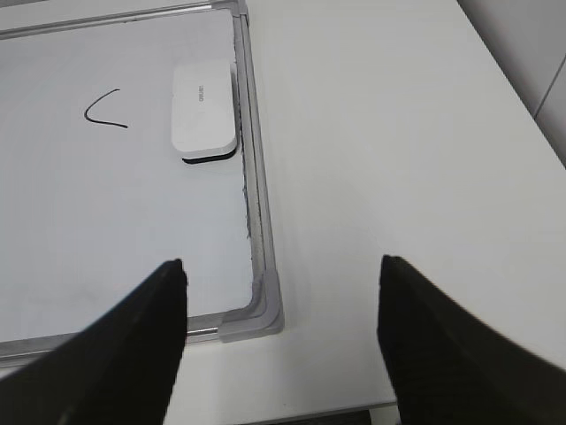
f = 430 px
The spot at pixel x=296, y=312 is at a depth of 332 mm.
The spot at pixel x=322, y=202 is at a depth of 388 mm.
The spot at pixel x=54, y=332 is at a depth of 336 mm.
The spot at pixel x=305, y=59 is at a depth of 505 mm.
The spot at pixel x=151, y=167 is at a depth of 423 mm.
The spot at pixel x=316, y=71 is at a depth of 491 mm.
